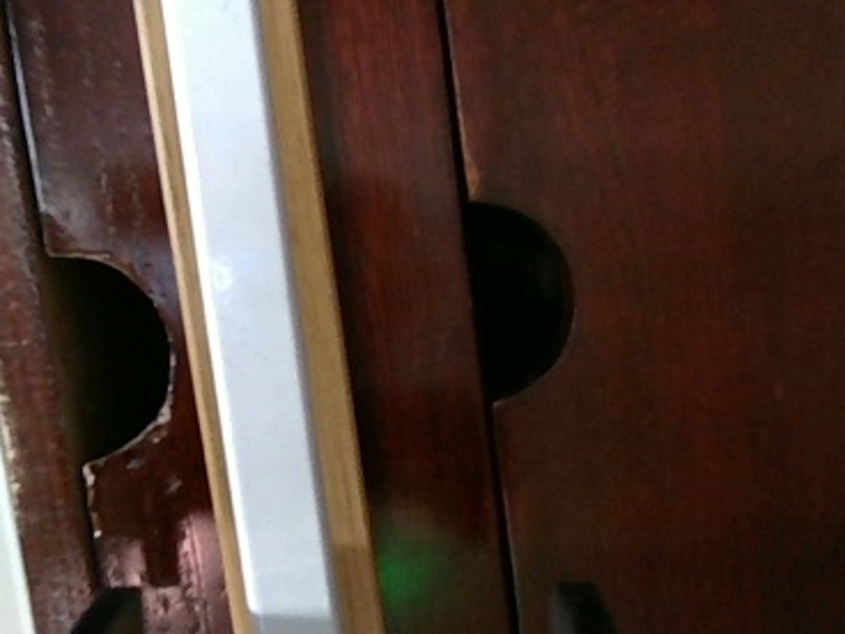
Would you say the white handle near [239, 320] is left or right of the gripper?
left

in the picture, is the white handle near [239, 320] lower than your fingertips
no

